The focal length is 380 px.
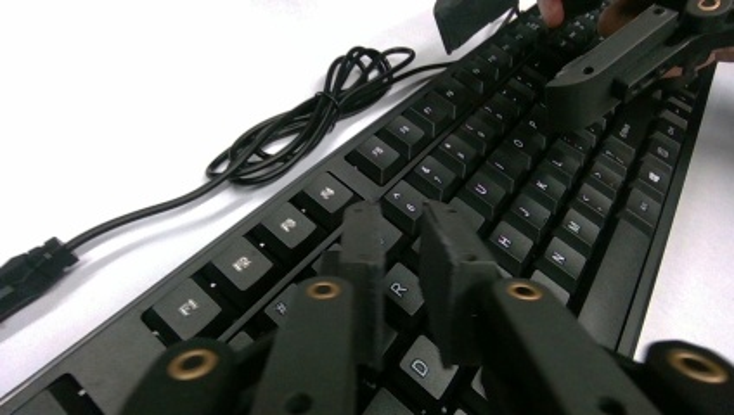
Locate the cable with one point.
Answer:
[286, 130]

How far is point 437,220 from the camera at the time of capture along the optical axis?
0.09 metres

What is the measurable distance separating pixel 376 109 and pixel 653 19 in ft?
0.39

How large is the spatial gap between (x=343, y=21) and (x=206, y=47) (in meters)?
0.09

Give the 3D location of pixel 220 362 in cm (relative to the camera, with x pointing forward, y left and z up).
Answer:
(5.7, 2.2, -2.4)

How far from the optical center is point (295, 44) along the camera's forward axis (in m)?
0.22

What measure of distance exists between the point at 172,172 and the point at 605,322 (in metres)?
0.17

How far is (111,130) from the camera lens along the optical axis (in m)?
0.16

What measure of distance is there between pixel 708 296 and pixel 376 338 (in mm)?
169

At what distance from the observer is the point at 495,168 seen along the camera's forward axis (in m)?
0.16

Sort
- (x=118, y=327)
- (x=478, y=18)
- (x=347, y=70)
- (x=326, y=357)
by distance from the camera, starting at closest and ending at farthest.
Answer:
1. (x=326, y=357)
2. (x=118, y=327)
3. (x=478, y=18)
4. (x=347, y=70)

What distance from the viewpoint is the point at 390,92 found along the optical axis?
0.678 ft

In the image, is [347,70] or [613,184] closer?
[613,184]

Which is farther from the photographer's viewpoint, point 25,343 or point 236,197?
point 236,197

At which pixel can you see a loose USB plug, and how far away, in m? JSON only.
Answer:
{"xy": [33, 263], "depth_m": 0.111}

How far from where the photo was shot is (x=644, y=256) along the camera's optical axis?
149mm

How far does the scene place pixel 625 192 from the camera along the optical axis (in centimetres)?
17.0

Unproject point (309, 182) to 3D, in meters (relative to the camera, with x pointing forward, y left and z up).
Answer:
(0.137, 0.021, 0.009)

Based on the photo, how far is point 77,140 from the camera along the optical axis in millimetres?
152
